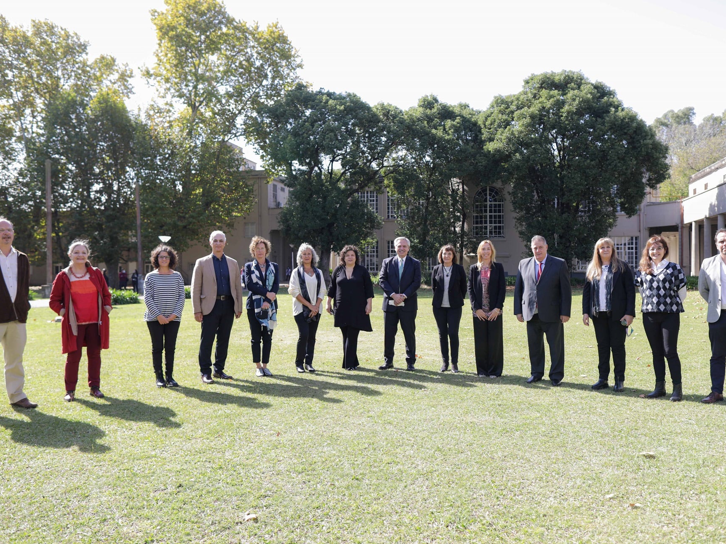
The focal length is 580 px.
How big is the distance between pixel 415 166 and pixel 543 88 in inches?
353

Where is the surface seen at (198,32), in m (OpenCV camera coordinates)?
(-11.11, -16.22, 39.18)

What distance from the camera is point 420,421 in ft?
18.3

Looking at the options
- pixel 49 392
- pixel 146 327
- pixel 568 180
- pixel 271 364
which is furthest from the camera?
pixel 568 180

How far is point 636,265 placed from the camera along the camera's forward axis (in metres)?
39.7

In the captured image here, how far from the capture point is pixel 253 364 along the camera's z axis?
912 cm

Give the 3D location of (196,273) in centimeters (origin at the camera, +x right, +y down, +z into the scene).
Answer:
(-222, 2, 771)

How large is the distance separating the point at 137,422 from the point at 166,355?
1.89 meters

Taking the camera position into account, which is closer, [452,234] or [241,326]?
[241,326]

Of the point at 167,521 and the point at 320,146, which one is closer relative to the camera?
the point at 167,521

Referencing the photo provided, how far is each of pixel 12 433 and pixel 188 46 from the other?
38635mm

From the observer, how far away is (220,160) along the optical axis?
40165 mm

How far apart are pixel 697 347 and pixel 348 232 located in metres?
26.7

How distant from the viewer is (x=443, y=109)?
120 feet

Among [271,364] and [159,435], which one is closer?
[159,435]

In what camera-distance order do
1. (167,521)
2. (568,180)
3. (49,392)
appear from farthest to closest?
(568,180)
(49,392)
(167,521)

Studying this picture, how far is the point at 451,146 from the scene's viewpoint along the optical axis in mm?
35213

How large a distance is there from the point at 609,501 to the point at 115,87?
4613 cm

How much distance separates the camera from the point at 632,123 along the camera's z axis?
31.6m

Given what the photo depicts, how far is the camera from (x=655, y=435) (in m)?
5.01

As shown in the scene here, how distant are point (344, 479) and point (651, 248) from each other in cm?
458

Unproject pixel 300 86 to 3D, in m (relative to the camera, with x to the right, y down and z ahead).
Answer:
(-4.02, -11.97, 37.18)

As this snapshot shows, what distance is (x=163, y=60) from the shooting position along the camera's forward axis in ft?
131
